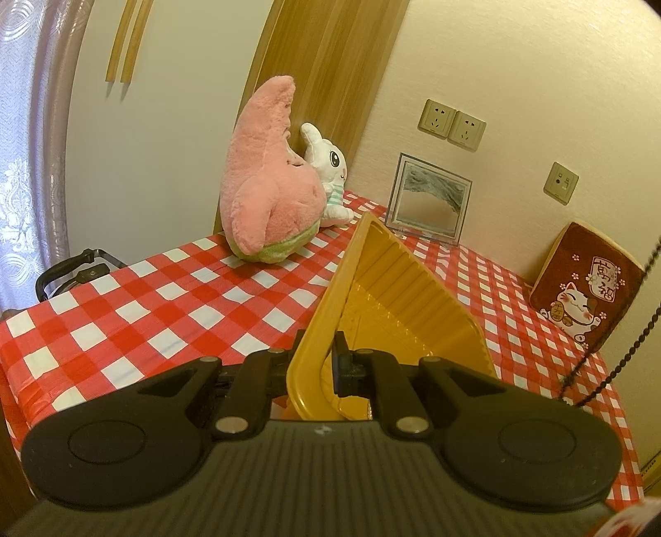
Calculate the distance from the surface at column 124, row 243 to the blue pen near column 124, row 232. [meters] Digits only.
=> can't see any blue pen
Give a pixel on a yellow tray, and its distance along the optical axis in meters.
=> column 396, row 297, 0.349 m
